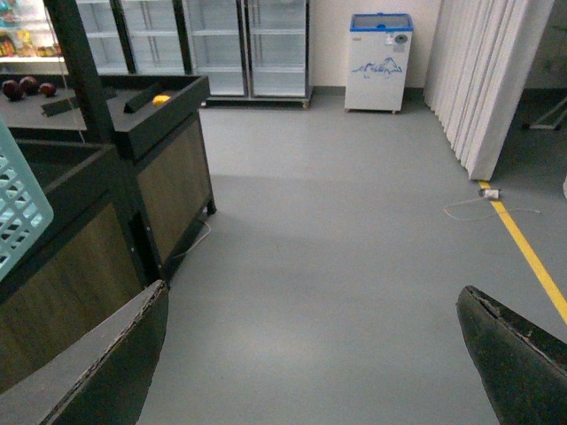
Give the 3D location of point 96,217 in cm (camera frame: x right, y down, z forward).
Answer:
(-53.6, 0.1, 100.2)

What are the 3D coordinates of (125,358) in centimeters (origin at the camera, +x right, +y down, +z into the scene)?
(-3.5, 3.1, 7.6)

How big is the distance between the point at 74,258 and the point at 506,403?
3.426 ft

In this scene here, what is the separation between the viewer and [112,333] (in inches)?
2.98

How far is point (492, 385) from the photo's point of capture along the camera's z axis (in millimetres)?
86

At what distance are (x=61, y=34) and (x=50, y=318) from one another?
71.2 cm

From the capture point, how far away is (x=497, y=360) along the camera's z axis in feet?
0.27

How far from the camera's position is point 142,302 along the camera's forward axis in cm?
8.6

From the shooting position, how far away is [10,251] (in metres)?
0.36

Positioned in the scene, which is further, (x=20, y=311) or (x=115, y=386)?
(x=20, y=311)

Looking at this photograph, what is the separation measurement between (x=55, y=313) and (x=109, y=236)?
26.7cm

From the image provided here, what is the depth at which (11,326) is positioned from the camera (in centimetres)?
75.9

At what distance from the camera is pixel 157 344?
0.298 ft

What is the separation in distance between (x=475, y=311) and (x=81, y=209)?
1.03 metres

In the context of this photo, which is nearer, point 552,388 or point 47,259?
point 552,388

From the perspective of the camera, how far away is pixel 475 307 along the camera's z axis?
0.302 ft

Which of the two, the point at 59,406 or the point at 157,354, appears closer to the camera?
the point at 59,406
